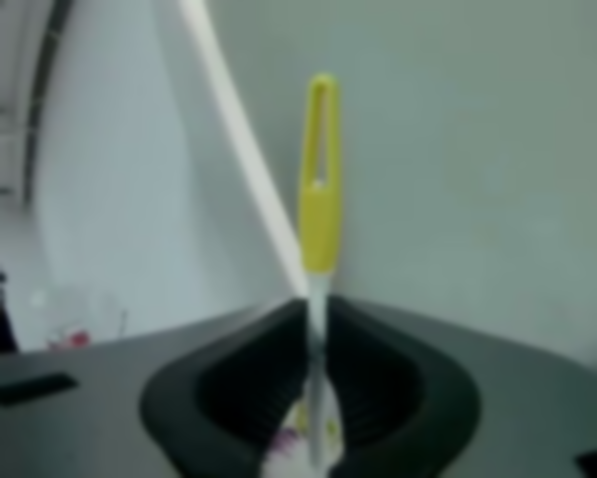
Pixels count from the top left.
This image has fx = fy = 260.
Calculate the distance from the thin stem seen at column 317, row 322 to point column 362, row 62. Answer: 460 mm
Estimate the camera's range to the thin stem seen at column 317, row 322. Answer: 112 mm
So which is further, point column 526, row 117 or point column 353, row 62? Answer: point column 353, row 62
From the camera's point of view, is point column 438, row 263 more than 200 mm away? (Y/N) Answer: Y
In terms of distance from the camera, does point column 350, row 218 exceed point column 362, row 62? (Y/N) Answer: Y
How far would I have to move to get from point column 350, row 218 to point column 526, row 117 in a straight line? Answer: 357 mm
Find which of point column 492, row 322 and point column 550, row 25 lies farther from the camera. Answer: point column 492, row 322
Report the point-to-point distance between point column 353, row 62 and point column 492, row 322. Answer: 547 mm
